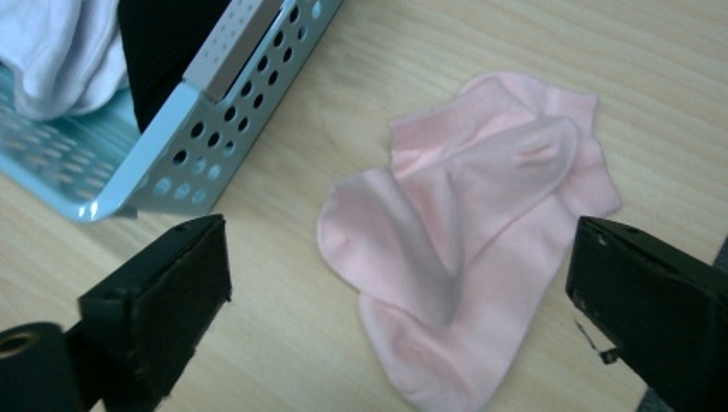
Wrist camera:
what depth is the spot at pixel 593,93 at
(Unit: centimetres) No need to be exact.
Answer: 20
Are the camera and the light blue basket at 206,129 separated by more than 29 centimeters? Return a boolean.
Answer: False
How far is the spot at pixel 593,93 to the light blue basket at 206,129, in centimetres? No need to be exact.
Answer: 20
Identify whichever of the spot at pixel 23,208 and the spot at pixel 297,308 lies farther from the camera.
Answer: spot at pixel 23,208
